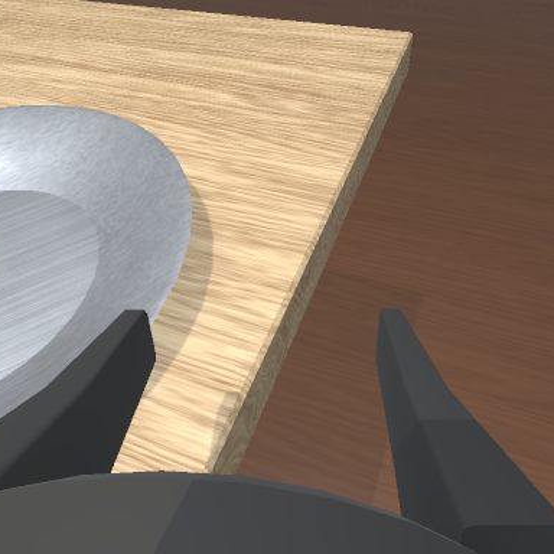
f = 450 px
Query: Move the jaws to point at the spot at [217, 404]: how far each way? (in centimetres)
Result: 2.0 to the left, 4.9 down
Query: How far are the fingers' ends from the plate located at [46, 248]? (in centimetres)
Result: 13.9
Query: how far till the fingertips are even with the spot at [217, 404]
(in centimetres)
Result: 3.0
